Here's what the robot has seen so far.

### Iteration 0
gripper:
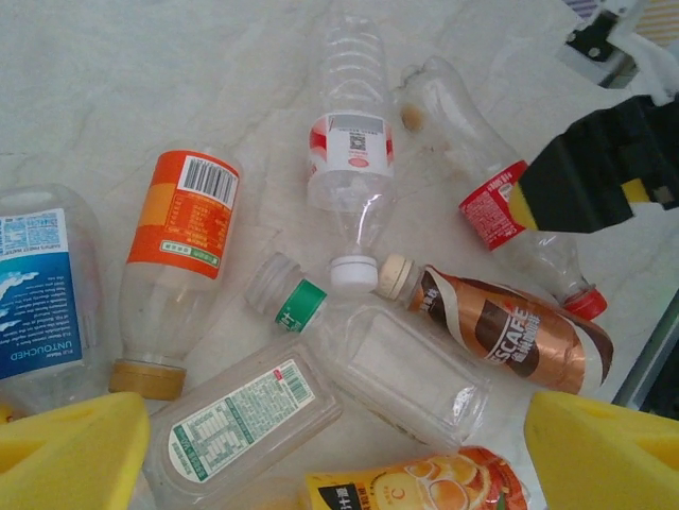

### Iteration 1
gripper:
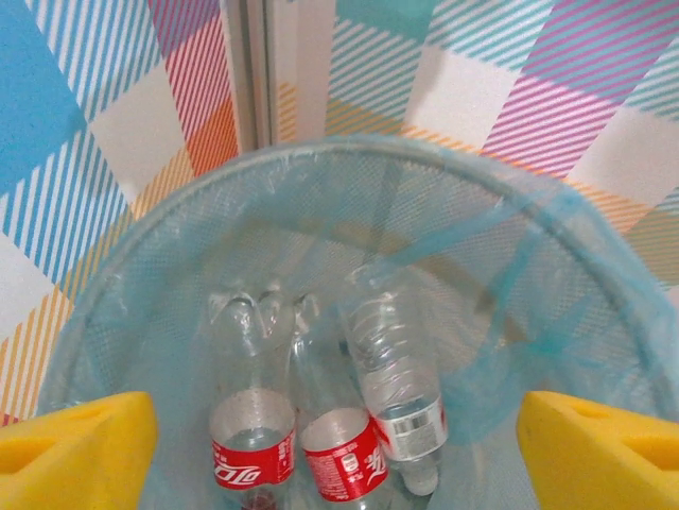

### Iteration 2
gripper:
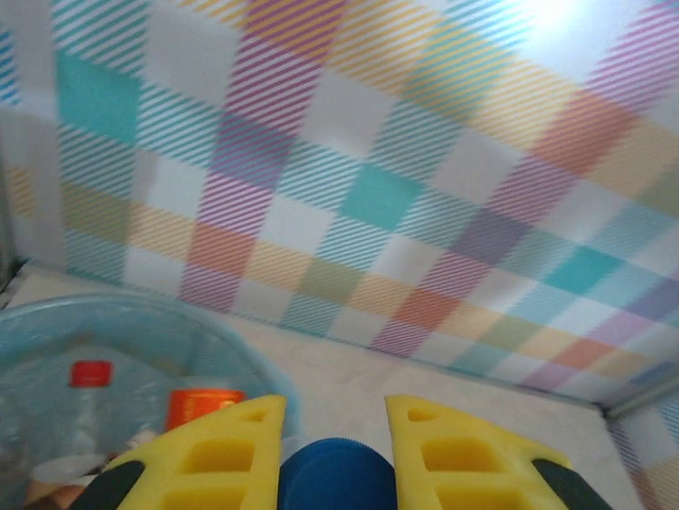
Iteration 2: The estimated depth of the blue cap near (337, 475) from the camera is 8.3 centimetres.
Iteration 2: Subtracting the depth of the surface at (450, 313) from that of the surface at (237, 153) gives -21.1 centimetres.
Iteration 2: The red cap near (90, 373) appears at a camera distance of 33.3 centimetres.
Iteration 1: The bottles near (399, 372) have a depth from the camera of 32.2 centimetres.
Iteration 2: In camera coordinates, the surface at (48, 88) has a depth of 45.1 centimetres.
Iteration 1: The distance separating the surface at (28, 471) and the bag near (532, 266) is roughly 23.9 centimetres.
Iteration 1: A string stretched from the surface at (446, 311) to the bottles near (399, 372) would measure 6.0 centimetres.
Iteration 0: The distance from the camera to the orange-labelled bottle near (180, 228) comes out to 24.5 centimetres.
